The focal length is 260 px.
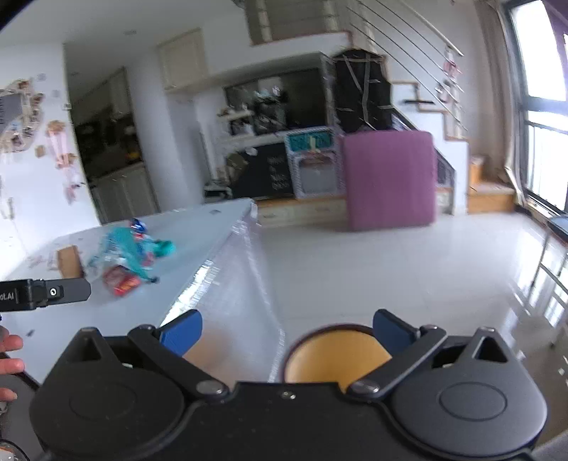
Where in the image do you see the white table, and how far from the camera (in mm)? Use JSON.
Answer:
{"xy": [198, 227], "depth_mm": 647}

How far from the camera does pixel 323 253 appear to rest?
192.2 centimetres

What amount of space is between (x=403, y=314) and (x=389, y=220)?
96.3 cm

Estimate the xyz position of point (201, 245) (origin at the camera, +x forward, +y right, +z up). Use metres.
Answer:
(0.538, -0.190, 0.000)

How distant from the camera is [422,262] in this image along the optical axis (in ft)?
5.24

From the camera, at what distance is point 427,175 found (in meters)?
1.81

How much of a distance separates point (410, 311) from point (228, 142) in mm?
2008

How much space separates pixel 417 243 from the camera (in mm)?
1815

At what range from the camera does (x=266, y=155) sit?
7.318ft

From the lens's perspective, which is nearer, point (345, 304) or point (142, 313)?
point (142, 313)

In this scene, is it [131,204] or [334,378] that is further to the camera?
[131,204]

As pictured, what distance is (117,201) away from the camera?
8.496 feet

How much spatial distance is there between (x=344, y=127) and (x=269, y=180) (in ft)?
2.71

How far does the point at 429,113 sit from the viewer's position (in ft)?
5.71

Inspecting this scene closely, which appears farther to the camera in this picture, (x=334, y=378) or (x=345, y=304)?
(x=345, y=304)

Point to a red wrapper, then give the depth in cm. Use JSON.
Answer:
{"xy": [121, 279], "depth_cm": 41.6}

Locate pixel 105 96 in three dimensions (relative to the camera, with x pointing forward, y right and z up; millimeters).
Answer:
(2047, -2056, 1654)

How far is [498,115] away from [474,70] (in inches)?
21.04

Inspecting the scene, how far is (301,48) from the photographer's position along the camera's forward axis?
1643 mm

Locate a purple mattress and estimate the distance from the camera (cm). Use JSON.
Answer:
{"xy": [388, 179], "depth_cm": 187.3}

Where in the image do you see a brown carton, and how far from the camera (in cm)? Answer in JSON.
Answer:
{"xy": [69, 262], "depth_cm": 45.7}
